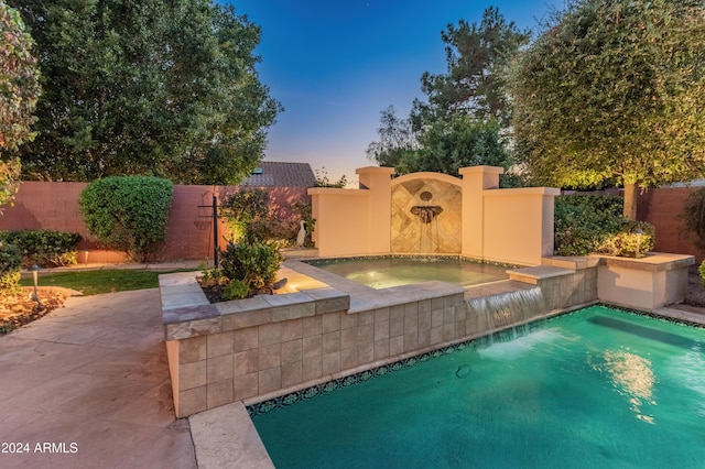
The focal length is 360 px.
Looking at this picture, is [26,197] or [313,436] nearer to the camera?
[313,436]

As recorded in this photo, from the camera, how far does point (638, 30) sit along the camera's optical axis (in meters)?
7.01

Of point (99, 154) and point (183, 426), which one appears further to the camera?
point (99, 154)

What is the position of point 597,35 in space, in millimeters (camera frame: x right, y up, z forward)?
(5040, 4088, 7434)

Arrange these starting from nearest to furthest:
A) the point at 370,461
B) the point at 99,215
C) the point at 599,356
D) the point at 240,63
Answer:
1. the point at 370,461
2. the point at 599,356
3. the point at 99,215
4. the point at 240,63

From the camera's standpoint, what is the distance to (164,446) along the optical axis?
2.48m

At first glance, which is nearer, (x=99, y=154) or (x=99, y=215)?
(x=99, y=215)

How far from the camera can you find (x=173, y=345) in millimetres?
3043

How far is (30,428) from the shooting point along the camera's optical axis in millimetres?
2584

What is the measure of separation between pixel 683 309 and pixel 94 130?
1477 cm

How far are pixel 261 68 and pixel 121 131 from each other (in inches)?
278

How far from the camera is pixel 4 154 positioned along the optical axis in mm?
6898

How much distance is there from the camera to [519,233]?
7.84 m

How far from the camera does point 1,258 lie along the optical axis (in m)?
5.46

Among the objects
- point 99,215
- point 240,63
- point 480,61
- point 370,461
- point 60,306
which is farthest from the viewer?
point 480,61

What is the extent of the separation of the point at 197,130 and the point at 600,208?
41.9ft

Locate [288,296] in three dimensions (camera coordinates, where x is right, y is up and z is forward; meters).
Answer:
(-0.64, -0.62, 3.62)

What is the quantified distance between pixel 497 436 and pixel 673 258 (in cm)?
611

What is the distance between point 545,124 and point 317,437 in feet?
28.7

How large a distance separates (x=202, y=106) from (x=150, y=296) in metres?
8.15

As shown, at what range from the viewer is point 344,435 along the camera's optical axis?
294cm

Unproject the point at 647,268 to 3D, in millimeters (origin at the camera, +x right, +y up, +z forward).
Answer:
(4948, -564, 6070)

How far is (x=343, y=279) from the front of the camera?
5352 millimetres
